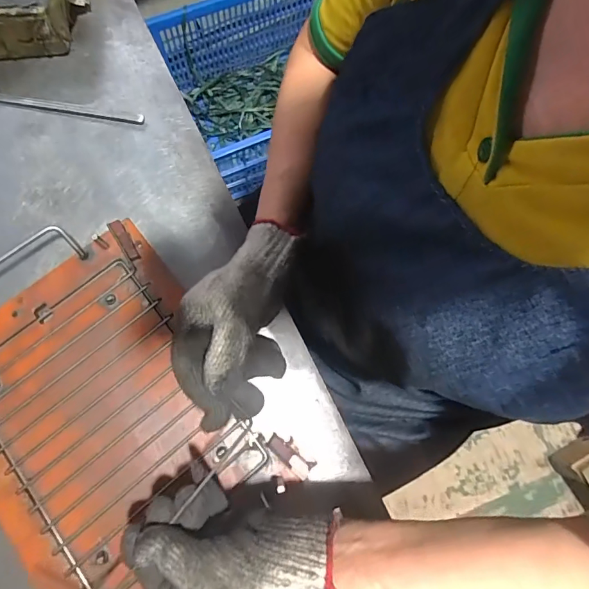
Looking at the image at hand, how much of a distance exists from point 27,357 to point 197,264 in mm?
186

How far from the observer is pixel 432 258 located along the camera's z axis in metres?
0.269

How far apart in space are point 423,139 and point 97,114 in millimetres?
385

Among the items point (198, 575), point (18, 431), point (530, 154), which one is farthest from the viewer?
point (18, 431)

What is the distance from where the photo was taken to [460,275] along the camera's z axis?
0.848 ft

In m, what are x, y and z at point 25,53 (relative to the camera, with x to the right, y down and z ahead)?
(-0.320, -0.285, 0.445)

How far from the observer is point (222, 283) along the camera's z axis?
31.8 cm

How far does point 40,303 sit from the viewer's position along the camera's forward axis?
41.2 cm

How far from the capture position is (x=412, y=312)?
29.5cm

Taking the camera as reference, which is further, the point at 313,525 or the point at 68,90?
the point at 68,90

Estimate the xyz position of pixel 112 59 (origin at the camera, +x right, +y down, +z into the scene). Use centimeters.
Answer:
(-22.4, -28.9, 47.1)

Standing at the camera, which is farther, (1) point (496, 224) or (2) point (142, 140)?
(2) point (142, 140)

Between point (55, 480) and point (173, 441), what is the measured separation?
0.110 metres

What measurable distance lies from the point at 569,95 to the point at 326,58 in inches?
8.91

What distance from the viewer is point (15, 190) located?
1.435ft

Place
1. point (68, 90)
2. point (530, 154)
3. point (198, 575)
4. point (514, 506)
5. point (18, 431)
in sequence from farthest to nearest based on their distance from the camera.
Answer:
point (514, 506)
point (68, 90)
point (18, 431)
point (198, 575)
point (530, 154)

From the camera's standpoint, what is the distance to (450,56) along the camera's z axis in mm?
218

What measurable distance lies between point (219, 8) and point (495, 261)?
3.527 ft

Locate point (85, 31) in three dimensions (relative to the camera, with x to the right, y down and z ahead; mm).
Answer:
(-256, -322, 461)

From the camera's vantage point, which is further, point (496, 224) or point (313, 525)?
point (313, 525)

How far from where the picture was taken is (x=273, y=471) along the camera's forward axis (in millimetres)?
418

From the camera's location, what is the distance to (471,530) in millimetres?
324

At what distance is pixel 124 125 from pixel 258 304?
0.974 ft
